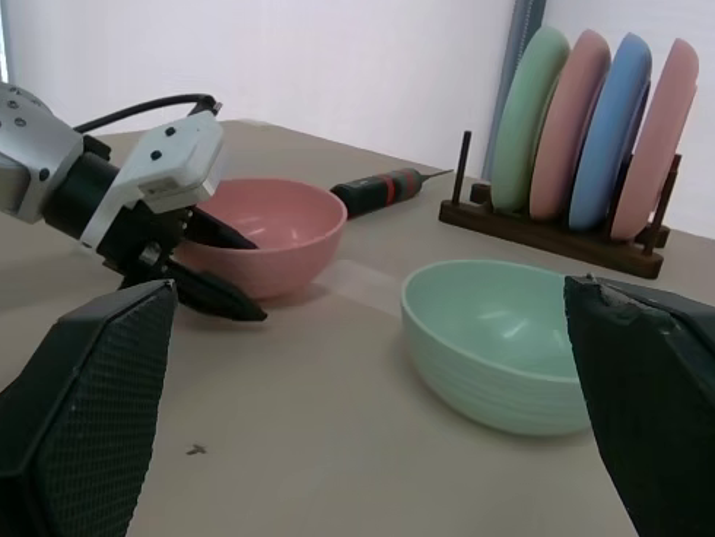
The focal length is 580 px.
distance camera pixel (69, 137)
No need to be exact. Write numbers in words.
twelve inches
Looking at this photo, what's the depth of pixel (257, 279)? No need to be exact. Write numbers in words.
fourteen inches
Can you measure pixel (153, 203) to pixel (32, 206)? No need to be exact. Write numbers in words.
three inches
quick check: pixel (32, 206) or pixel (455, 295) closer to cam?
pixel (32, 206)
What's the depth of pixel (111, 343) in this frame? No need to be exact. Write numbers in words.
three inches
